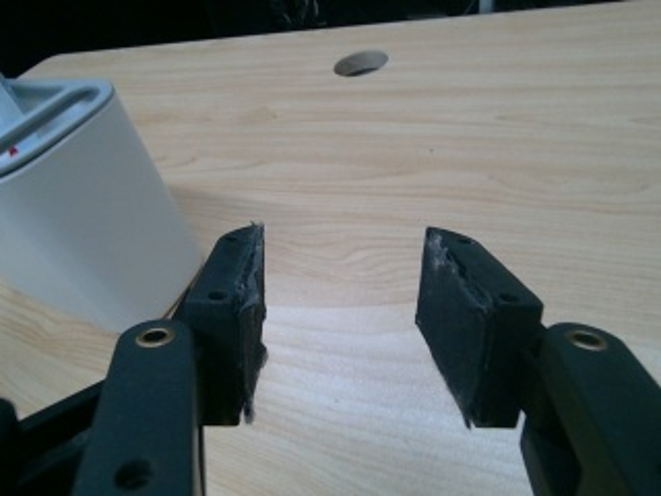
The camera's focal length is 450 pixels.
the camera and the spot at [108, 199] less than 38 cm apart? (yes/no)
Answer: Yes.
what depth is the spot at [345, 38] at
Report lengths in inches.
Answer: Looks like 17.9 in.
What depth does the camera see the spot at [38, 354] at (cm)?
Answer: The spot at [38, 354] sits about 24.8 cm away.
